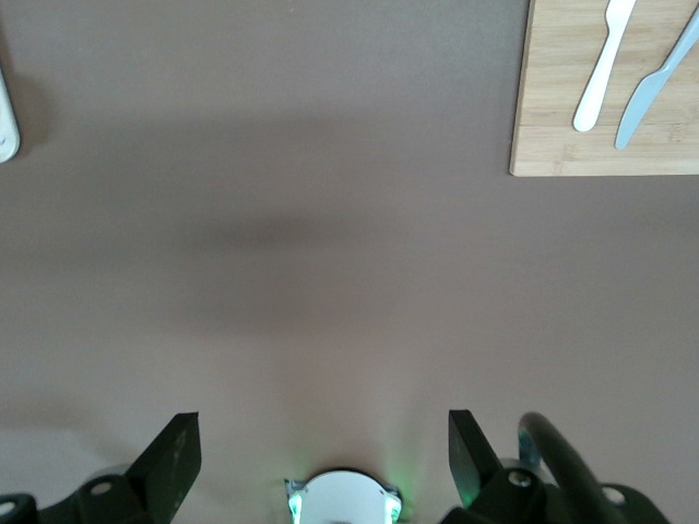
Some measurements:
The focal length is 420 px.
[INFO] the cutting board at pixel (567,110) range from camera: 442 millimeters
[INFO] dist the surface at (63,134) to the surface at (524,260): 569 millimeters
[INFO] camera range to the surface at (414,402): 624 millimeters
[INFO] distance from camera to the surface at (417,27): 427 millimeters
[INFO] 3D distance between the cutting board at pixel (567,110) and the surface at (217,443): 673 millimeters
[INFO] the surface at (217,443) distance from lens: 675 millimeters
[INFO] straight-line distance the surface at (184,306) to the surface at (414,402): 356 millimeters
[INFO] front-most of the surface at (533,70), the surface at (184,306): the surface at (533,70)
